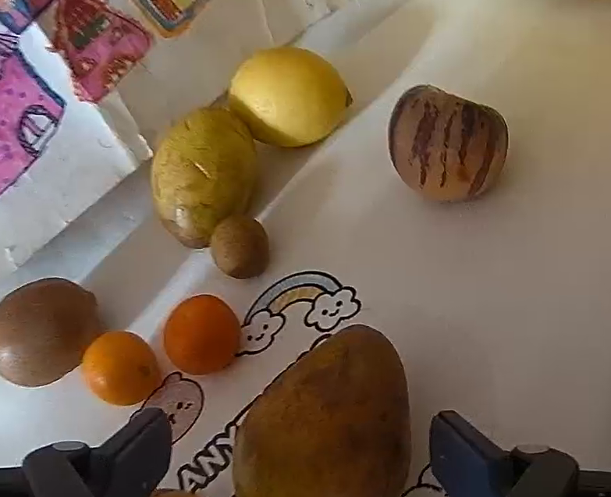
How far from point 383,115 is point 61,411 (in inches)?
8.84

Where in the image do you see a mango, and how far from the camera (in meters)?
(323, 446), 0.145 meters

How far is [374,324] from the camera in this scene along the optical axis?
0.724ft

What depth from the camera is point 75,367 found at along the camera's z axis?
270 mm

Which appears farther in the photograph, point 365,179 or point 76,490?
point 365,179

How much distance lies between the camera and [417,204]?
25.1 cm

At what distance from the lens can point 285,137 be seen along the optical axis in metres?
0.294

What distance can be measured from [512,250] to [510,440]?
7.6 centimetres

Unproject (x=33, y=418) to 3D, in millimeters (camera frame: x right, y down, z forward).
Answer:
(-140, 86, 268)

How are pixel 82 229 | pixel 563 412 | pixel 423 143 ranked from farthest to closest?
1. pixel 82 229
2. pixel 423 143
3. pixel 563 412

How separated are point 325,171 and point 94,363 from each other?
0.478 feet

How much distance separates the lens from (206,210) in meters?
0.271

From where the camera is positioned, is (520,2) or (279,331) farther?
(520,2)

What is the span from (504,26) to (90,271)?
0.279m

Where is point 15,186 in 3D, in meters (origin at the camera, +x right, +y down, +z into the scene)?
(-0.151, -0.034, 0.279)

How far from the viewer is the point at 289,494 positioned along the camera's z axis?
0.144 m

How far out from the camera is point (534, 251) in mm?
209

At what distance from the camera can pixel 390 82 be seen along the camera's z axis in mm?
320
